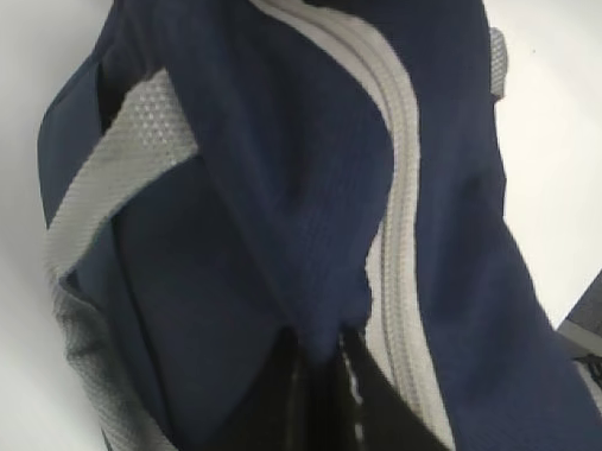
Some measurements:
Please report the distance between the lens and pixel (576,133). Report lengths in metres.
0.431 metres
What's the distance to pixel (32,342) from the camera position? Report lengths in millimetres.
352 millimetres
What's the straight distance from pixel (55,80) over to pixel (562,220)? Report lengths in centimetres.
35.8 centimetres
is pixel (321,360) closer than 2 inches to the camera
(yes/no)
no
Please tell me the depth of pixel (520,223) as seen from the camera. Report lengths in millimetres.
423 millimetres
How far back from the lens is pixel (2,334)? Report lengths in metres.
0.349 metres
